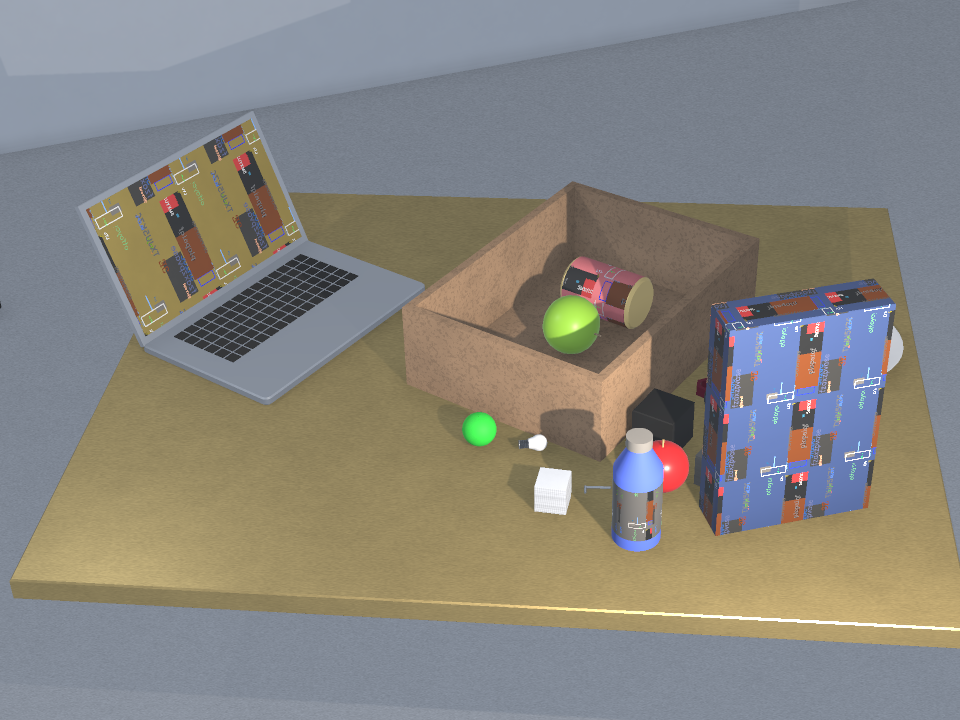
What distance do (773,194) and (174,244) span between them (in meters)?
1.958

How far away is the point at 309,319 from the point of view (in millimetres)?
2265

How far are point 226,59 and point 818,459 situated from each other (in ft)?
8.950

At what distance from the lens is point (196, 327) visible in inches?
88.74

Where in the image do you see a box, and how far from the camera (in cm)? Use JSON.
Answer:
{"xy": [793, 404], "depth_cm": 180.1}

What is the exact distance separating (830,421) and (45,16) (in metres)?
2.762

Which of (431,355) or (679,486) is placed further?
(431,355)

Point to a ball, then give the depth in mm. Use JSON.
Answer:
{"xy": [479, 429], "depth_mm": 2009}

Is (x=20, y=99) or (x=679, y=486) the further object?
(x=20, y=99)

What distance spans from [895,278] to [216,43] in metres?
2.349

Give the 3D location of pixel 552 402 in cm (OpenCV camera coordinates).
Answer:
(8.9, 5.2, 200.3)

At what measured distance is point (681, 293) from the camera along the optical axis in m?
2.310

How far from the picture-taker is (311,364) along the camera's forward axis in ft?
7.132

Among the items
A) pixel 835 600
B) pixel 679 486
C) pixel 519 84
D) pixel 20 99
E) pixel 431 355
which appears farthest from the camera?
pixel 519 84

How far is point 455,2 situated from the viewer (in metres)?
4.356

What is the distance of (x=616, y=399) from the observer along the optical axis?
1.985 m

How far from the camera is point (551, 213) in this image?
230.1 centimetres

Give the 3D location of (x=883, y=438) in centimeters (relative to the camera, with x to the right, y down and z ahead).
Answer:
(50.1, 9.7, 202.7)

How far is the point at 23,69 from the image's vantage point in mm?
4044
